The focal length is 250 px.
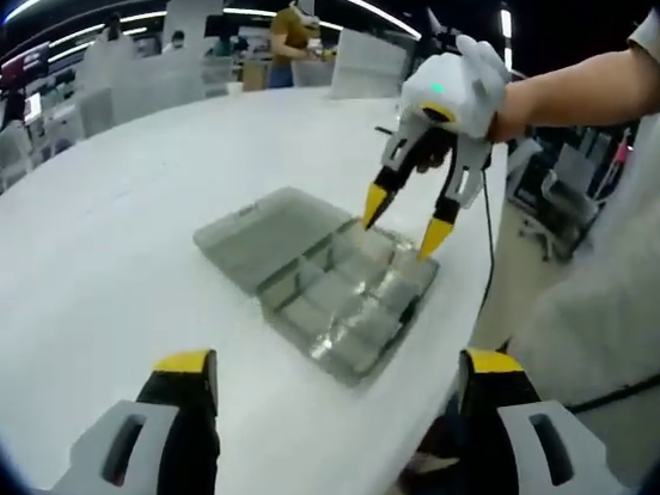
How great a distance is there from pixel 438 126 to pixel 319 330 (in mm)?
225

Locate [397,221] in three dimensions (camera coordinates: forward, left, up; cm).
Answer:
(39.6, -10.8, 4.1)

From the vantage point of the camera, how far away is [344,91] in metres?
1.09

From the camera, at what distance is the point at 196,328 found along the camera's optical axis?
0.713 feet

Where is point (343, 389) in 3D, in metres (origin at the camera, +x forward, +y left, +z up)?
(0.201, -0.012, -0.126)

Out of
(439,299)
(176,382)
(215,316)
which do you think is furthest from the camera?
(439,299)

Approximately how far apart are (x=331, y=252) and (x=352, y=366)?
0.467ft

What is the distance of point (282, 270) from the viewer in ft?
0.76

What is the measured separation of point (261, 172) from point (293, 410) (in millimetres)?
393

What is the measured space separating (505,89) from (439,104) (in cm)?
5.6

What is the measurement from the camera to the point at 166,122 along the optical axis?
644 millimetres

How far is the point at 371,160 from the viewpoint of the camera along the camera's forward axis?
557 mm

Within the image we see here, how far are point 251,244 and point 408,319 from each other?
0.20 meters

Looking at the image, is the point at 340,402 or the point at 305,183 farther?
the point at 305,183

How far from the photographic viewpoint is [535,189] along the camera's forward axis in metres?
2.28

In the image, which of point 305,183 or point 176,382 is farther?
point 305,183

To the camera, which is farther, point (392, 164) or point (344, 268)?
point (344, 268)

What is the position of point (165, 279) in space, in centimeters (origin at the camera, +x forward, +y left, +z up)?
(24.9, 19.1, -3.7)

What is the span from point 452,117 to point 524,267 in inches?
87.37

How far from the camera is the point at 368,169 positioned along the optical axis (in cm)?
51.9

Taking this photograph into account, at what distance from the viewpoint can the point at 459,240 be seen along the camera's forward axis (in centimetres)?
38.9

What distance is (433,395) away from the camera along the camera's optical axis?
202 millimetres

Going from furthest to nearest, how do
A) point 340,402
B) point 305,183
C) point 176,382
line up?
point 305,183, point 340,402, point 176,382
